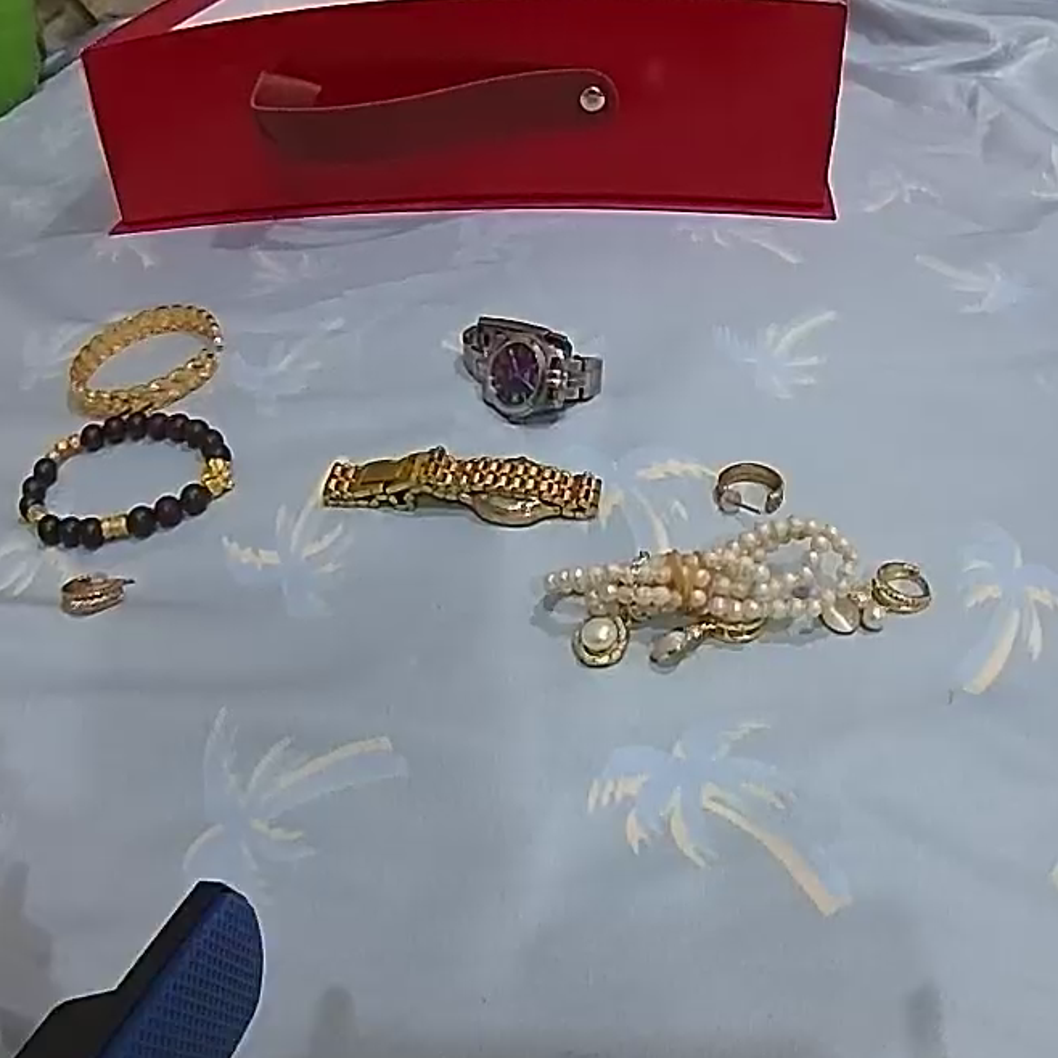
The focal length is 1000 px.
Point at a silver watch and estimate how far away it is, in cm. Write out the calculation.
Position in the image: (529, 372)
Edges: (531, 323), (531, 425)
Span in pixels = 425 - 323 = 102 px
Physical span ~ 2.9 cm
Depth = focal length * physical span / span in pixels = 1000 * 2.9 / 102 = 28.4 cm
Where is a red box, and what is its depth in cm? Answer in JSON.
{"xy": [473, 98], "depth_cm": 34.3}
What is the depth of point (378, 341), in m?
0.312
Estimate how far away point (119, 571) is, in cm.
23.8
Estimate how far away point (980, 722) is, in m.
0.211
